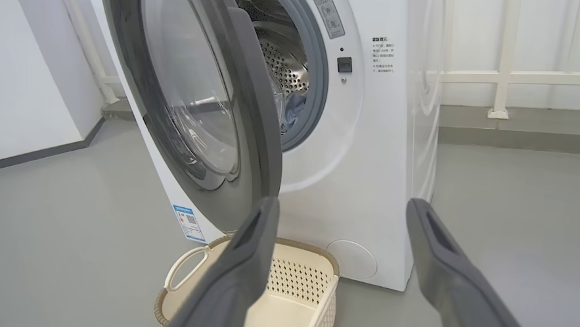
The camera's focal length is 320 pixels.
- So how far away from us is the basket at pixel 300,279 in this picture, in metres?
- Its depth is about 0.639 metres.
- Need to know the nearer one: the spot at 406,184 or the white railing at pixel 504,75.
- Going with the spot at 406,184.
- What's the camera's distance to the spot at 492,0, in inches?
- It's roughly 37.1 inches from the lens.
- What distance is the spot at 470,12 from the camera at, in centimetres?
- Roughly 98.7 centimetres from the viewpoint.
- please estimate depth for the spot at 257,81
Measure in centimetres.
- Close to 30.5 centimetres.
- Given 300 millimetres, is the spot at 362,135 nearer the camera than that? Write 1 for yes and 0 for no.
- 0
